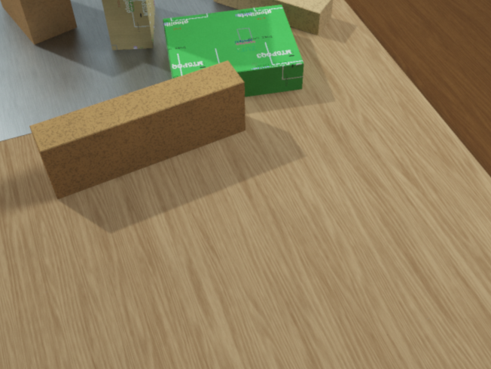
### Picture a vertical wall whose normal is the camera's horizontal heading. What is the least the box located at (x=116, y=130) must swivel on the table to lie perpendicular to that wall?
64°

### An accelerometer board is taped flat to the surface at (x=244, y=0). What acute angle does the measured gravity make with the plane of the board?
0°

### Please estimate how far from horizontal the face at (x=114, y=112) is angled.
0°

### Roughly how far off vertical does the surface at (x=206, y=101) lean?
0°

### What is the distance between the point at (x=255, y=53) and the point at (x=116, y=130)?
197 millimetres

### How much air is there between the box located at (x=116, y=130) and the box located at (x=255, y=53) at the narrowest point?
15 millimetres

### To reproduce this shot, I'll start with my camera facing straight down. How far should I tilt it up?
39°

